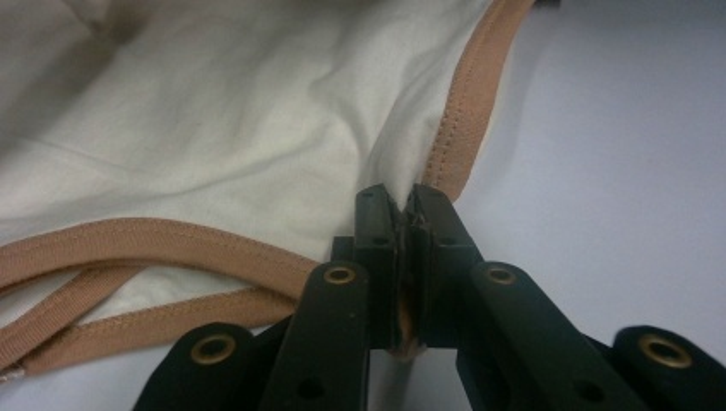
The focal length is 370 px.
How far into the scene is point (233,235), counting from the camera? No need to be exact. ~10 cm
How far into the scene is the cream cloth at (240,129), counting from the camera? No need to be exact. ~12 cm
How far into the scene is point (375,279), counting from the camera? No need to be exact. ~8 cm
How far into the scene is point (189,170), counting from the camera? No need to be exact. ~11 cm
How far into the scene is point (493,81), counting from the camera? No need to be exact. ~12 cm
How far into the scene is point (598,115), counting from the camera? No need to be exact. ~13 cm
